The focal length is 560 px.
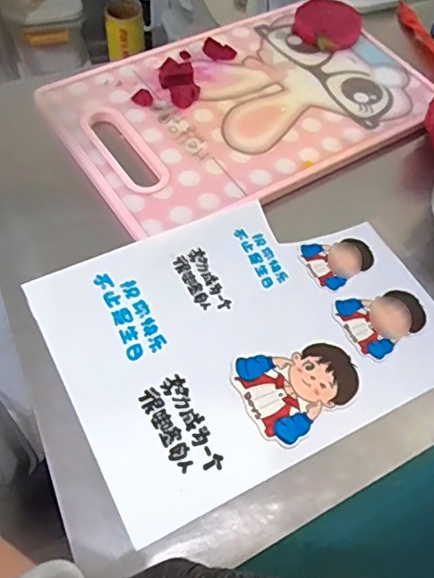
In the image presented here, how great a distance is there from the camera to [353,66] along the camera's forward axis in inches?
23.32

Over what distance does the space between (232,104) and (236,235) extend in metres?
0.16

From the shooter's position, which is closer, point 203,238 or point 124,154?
point 203,238

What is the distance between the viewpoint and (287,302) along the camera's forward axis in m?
0.45

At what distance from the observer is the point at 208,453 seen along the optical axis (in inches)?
14.82

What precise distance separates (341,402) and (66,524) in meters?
0.20

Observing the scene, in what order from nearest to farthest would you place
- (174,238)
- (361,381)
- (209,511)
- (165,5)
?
(209,511)
(361,381)
(174,238)
(165,5)

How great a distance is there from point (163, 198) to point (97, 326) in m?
0.13

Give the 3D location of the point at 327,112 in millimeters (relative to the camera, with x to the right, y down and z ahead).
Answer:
(109, -174, 550)

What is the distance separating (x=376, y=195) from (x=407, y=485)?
29.7cm

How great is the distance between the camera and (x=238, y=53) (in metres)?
0.60

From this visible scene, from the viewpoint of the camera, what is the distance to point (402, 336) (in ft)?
1.43

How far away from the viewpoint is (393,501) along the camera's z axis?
0.36 metres

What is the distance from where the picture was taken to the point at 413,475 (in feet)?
1.21

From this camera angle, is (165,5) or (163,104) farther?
(165,5)

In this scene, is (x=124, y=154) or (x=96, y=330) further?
(x=124, y=154)

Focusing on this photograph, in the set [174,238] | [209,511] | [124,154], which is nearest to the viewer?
[209,511]

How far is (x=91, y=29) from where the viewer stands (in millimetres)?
1470

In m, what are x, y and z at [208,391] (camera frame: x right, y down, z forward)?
(-0.005, 0.074, 0.399)

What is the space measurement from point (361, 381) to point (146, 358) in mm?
160

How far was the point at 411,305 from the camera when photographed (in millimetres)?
449

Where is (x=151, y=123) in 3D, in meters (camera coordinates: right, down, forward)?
(-0.061, -0.156, 0.534)

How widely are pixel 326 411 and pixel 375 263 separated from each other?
143 millimetres
